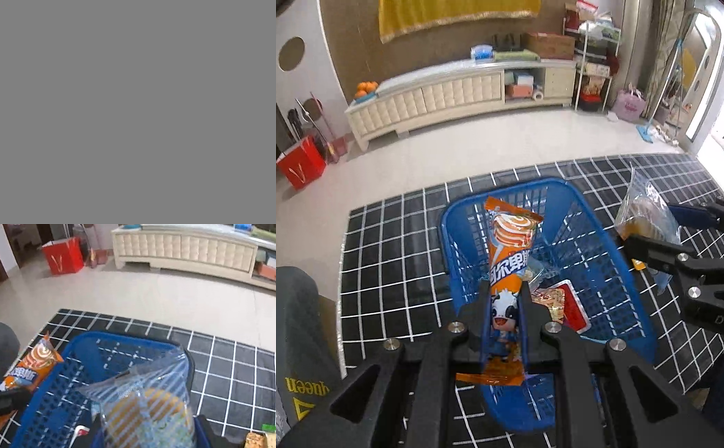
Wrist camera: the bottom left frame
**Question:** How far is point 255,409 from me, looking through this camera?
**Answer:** It's 24.8 centimeters away.

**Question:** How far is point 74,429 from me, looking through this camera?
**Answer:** It's 26.3 centimeters away.

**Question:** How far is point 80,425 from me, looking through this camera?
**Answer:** It's 26.4 centimeters away.

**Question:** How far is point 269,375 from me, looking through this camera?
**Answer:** It's 28.7 centimeters away.

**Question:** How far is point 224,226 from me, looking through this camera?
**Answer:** It's 113.3 centimeters away.

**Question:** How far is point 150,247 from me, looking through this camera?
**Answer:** It's 132.3 centimeters away.

